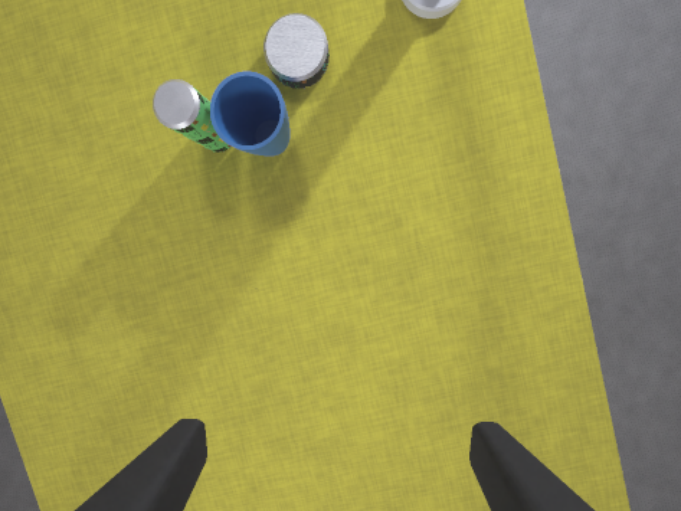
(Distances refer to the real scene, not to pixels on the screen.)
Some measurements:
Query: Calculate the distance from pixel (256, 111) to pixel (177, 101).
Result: 118 millimetres
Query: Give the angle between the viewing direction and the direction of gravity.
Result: 5 deg
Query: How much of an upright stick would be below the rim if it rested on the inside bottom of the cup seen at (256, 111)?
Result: 116 millimetres
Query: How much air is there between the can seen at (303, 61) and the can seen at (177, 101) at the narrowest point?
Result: 85 millimetres
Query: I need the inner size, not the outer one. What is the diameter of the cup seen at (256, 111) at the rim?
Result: 75 millimetres
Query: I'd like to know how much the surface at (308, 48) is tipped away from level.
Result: 0 deg
